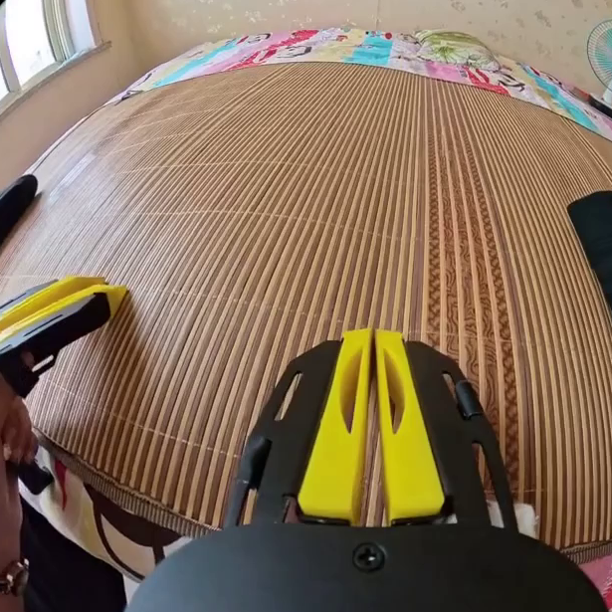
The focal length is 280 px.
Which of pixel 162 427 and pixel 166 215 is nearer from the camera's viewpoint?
pixel 162 427

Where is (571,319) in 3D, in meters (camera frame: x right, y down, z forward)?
(0.209, 0.004, 0.155)

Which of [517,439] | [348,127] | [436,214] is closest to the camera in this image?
[517,439]

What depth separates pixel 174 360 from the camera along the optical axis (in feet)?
0.592

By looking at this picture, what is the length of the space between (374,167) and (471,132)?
0.667 feet

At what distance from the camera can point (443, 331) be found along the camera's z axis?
0.547 ft

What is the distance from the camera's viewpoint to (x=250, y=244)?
22.8 cm

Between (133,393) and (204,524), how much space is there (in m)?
0.099

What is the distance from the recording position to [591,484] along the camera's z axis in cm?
9.0

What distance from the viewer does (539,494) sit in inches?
3.88

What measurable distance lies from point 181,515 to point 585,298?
0.347m

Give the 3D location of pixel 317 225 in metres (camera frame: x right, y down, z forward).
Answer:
(0.008, -0.068, 0.233)

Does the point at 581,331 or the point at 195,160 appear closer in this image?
the point at 581,331

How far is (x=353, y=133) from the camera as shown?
328 millimetres

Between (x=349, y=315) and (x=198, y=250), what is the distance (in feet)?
0.472

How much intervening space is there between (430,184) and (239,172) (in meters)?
0.205

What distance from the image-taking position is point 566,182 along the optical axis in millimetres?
257

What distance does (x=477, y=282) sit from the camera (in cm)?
18.4

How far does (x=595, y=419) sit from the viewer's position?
112mm

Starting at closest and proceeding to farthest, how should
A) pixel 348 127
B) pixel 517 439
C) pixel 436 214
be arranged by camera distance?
pixel 517 439 → pixel 436 214 → pixel 348 127

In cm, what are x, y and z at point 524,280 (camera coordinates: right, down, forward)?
(17.4, -2.7, 18.0)

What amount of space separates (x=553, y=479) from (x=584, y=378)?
0.269 feet
